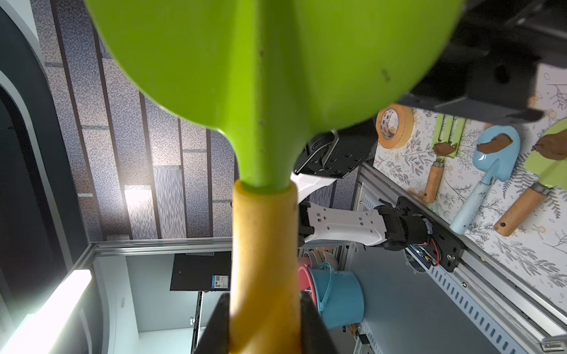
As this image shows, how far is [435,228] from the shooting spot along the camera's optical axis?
1.963 ft

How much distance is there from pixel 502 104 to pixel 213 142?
712mm

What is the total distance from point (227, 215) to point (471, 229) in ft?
2.158

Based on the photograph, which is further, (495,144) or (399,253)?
(399,253)

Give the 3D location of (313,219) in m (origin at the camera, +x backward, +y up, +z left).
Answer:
(-0.477, -0.073, -0.053)

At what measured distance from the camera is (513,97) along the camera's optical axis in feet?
0.342

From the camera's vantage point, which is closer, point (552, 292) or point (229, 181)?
point (552, 292)

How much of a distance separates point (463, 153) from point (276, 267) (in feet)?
1.957

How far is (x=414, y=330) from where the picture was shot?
0.683m

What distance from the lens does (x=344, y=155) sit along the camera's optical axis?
10.49 inches

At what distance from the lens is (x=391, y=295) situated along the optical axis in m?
0.768

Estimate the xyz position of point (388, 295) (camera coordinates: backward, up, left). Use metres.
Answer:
(-0.782, -0.324, -0.303)

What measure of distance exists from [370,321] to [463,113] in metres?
0.915

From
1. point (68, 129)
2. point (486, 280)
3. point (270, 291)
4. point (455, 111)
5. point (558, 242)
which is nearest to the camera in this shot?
point (270, 291)

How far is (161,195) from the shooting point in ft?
2.545

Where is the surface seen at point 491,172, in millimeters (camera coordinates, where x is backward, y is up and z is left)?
(-478, 9, -366)

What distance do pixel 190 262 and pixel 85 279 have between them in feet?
1.197

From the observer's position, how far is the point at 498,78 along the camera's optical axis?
10.3cm

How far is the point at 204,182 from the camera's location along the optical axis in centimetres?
79.5

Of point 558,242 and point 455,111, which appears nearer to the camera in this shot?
point 455,111

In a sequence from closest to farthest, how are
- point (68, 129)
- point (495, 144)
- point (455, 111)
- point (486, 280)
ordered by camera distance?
point (455, 111), point (495, 144), point (486, 280), point (68, 129)

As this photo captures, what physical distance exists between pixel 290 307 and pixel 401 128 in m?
0.688

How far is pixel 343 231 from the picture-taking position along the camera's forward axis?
510mm
